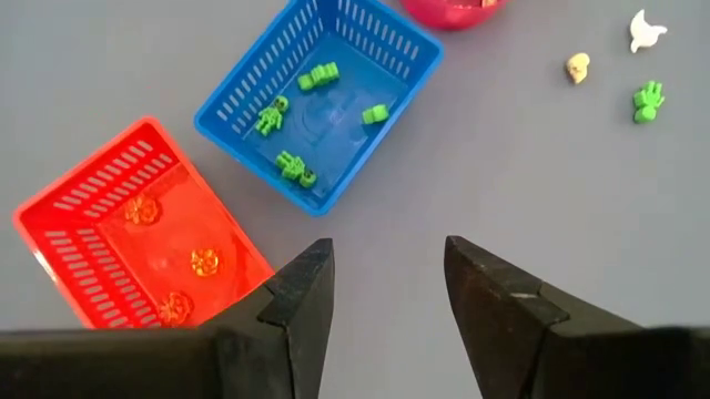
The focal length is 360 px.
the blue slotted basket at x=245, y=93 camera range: 27.0 centimetres
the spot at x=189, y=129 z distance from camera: 30.3 centimetres
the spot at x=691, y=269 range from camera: 29.1 centimetres
